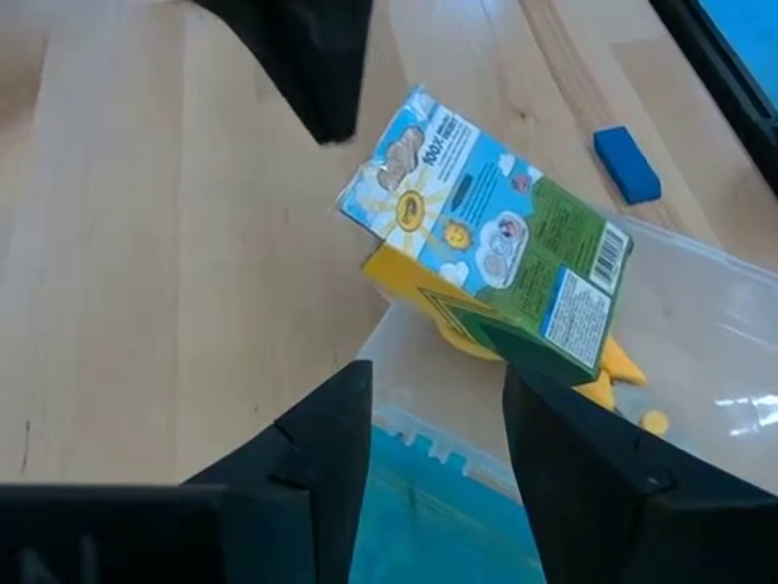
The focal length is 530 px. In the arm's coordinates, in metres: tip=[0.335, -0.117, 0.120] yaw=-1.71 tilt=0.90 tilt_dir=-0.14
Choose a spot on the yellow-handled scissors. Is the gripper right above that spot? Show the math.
Yellow-handled scissors: at (618, 372)
Spot straight below the gripper: (418, 500)
Offset right in the picture: about 0.089 m
Offset up in the picture: about 0.051 m
Picture right, in the arm's axes = (cos(yaw), sin(yaw)) = (cos(-1.71), sin(-1.71)) = (-0.139, -0.990)
Picture up, in the arm's axes = (-sin(yaw), cos(yaw)) = (0.990, -0.139)
Move = offset right * picture right + offset up * picture up = 0.089 * (-0.139, -0.990) + 0.051 * (0.990, -0.139) = (0.038, -0.095) m
New position = tip + move = (0.335, -0.117) + (0.038, -0.095) = (0.373, -0.212) m
Length of the move = sqrt(0.038^2 + (-0.095)^2) = 0.102 m
Lined up (within 0.02 m)? 0.102 >= 0.02, so no
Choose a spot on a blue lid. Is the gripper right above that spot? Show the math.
Blue lid: at (420, 477)
Spot straight below the gripper: (418, 500)
Offset right in the picture: about 0.000 m
Offset up in the picture: about 0.006 m
Picture right, in the arm's axes = (cos(yaw), sin(yaw)) = (cos(-1.71), sin(-1.71)) = (-0.139, -0.990)
Picture up, in the arm's axes = (-sin(yaw), cos(yaw)) = (0.990, -0.139)
Move = offset right * picture right + offset up * picture up = 0.000 * (-0.139, -0.990) + 0.006 * (0.990, -0.139) = (0.006, -0.001) m
New position = tip + move = (0.335, -0.117) + (0.006, -0.001) = (0.341, -0.118) m
Length of the move = sqrt(0.006^2 + (-0.001)^2) = 0.006 m
Lined up (within 0.02 m)? 0.006 < 0.02, so yes
